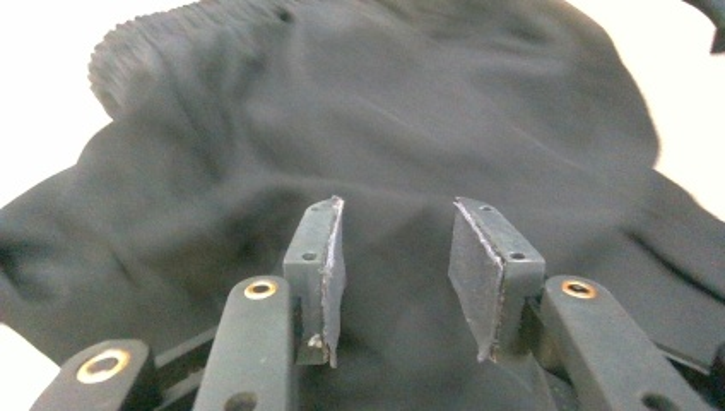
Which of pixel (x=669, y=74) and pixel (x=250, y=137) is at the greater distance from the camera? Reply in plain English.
From the camera's viewpoint, the farther of pixel (x=669, y=74) and pixel (x=250, y=137) is pixel (x=669, y=74).
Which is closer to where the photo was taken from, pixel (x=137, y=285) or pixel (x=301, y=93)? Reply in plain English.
Of pixel (x=301, y=93) and pixel (x=137, y=285), the one nearer the lens is pixel (x=137, y=285).
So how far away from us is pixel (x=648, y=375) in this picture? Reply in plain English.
Looking through the camera, pixel (x=648, y=375) is about 5.0 centimetres away.
